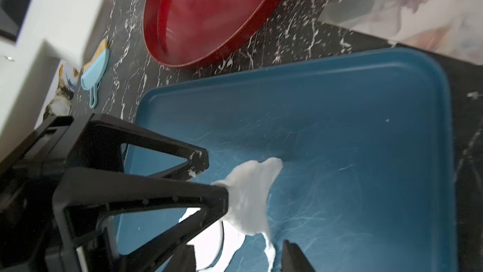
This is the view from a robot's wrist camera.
Prompt: Approach-axis distance from fingertips to the dark blue rectangular plastic tray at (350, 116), please. In centimeters, please. Round it. Just the number.
Response: 11

Prompt: what's the side-to-side gap from the fingers to the dark blue rectangular plastic tray
In centimeters, please. Round it. Just the number. Count right as positive.
Response: 9

